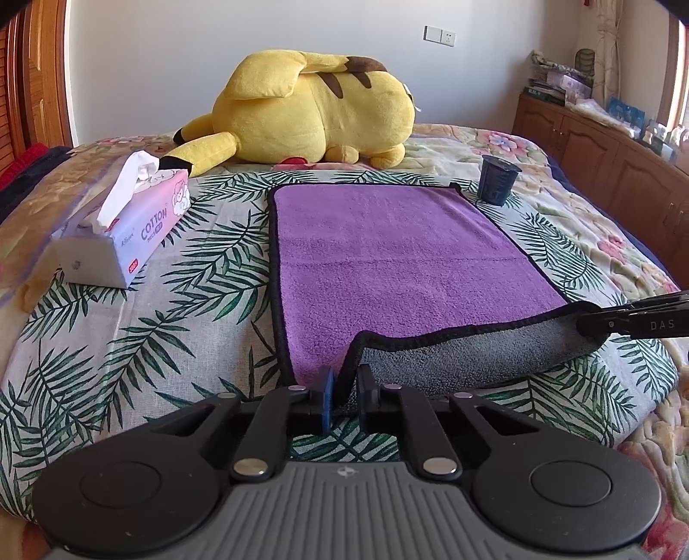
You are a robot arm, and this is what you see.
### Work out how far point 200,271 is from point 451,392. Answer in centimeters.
22.2

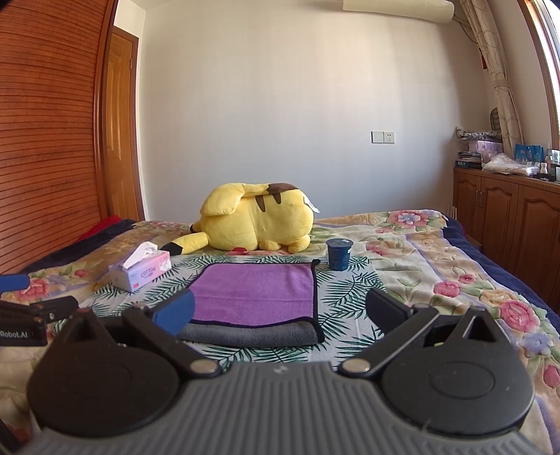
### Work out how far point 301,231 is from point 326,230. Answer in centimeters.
21.3

